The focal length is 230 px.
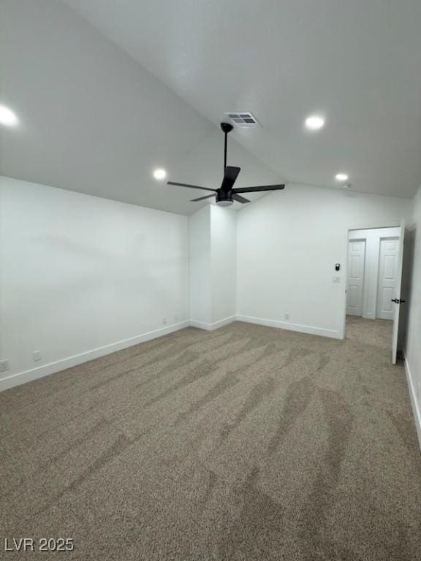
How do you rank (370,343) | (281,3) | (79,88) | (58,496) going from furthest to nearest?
(370,343), (79,88), (58,496), (281,3)

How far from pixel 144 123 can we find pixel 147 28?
1.00m

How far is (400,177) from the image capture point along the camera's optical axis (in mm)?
2801

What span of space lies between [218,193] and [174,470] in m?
2.66

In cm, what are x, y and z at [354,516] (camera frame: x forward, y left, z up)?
(138, -86, -140)

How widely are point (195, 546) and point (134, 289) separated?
3.46m

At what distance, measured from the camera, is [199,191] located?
4098mm

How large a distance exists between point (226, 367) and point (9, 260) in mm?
3034

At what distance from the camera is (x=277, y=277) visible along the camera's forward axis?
203 inches

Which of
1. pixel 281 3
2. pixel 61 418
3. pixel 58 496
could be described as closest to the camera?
pixel 281 3

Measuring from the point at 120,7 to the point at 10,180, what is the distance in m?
2.33

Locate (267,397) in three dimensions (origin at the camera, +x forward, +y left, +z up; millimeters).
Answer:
(2574, -634, -1297)

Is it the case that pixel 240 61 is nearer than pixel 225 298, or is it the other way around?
pixel 240 61

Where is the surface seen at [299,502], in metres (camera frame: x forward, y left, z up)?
(1.46, -0.56, -1.39)

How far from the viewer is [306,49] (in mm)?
1364

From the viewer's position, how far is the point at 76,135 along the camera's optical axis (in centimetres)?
235

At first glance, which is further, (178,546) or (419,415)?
(419,415)

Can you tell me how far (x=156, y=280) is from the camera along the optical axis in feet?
15.0

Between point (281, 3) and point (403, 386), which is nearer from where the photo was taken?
point (281, 3)

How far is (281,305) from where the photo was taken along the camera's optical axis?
514cm

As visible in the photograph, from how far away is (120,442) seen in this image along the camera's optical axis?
1965 mm

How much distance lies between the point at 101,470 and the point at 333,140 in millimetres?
3487

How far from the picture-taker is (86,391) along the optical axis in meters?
2.72
